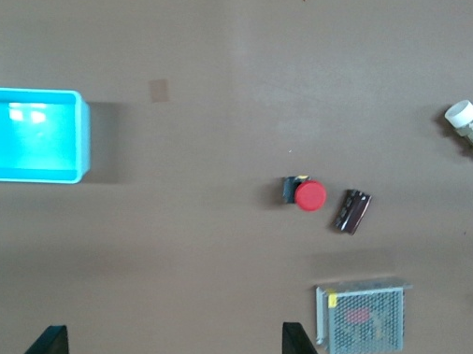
Q1. How wide is the red button at <310, 193> where the fingers would close on it? Tell me briefly.
A1. The physical width of the red button at <310, 193> comes out to 3.9 centimeters.

Q2. Next, the distance between the box at <13, 134> and the red button at <310, 193>. Tell me briefly.
A2. The Euclidean distance from the box at <13, 134> to the red button at <310, 193> measures 39.9 centimeters.

Q3. How far does the camera sit from the box at <13, 134>? Tell me briefly.
A3. The box at <13, 134> appears at a camera distance of 48.9 centimeters.

Q4. What depth would a depth sensor at the camera report for the red button at <310, 193>? Tell me briefly.
A4. From where the picture was taken, the red button at <310, 193> is about 44.4 centimeters away.

